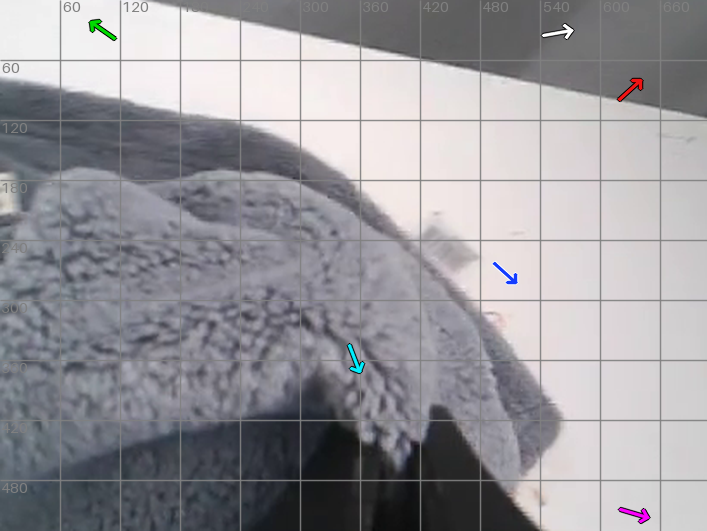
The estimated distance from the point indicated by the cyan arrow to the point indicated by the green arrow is 29.1 cm.
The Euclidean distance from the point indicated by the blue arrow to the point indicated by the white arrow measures 49.9 cm.
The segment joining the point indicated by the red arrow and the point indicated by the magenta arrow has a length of 62.5 cm.
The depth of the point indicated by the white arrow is 79.8 cm.
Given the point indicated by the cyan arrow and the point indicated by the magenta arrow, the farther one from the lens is the point indicated by the magenta arrow.
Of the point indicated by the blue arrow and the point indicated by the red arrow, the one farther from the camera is the point indicated by the red arrow.
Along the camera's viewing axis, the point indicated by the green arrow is 35.4 cm out.
